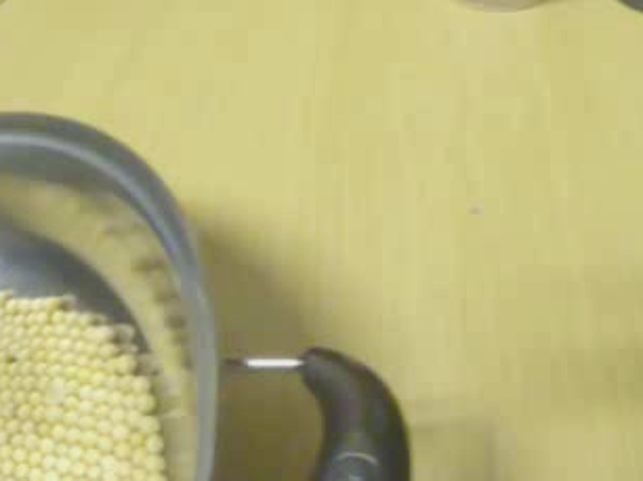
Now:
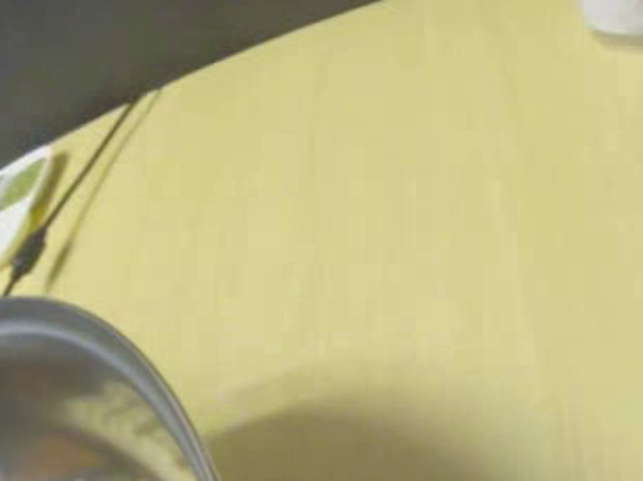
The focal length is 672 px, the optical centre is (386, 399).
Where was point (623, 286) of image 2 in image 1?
[391, 219]
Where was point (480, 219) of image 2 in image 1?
[265, 138]
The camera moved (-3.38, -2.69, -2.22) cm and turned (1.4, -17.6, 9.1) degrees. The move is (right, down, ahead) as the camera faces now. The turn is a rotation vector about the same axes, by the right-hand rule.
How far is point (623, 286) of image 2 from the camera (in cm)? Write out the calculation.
Match in image 1: (391, 219)
Lens distortion: too large to triangulate
Depth by eye ≈ 27.9 cm
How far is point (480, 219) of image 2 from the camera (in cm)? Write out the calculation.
Match in image 1: (265, 138)
Lens distortion: too large to triangulate
Depth by eye ≈ 32.9 cm
